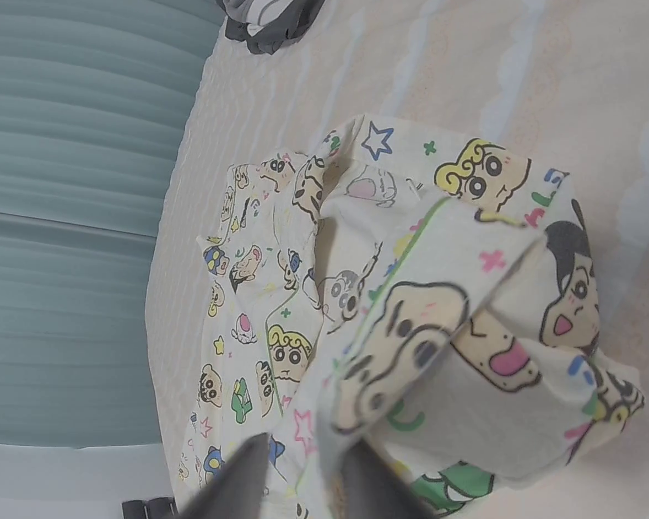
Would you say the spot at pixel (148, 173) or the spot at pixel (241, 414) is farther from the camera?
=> The spot at pixel (148, 173).
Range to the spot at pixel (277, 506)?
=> Approx. 186 millimetres.
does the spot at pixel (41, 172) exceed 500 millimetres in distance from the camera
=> Yes.
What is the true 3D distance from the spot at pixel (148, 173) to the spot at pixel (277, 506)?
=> Approx. 1485 millimetres.
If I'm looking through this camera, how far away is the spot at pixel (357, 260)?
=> Approx. 177 millimetres.
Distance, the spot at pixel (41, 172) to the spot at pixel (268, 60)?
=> Approx. 1332 millimetres.
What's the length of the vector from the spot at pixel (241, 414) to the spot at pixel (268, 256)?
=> Approx. 171 millimetres.
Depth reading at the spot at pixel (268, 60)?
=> Approx. 380 millimetres.
